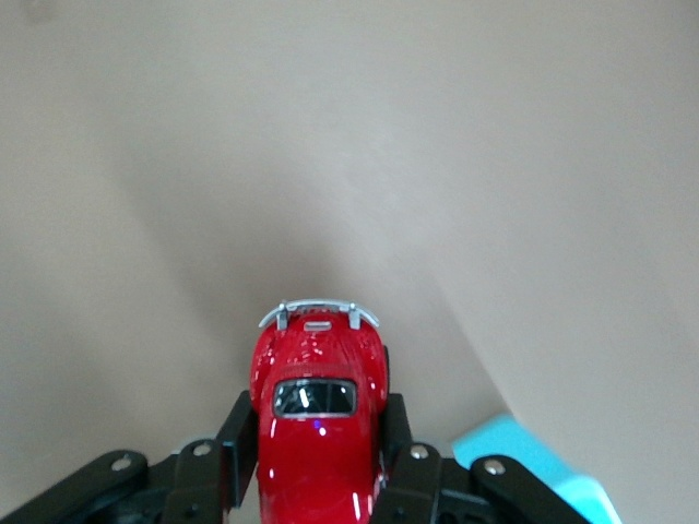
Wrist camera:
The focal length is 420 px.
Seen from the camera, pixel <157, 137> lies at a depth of 11.5 inches.
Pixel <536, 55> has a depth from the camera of 11.8 inches.
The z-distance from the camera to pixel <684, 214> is 12.5 inches.
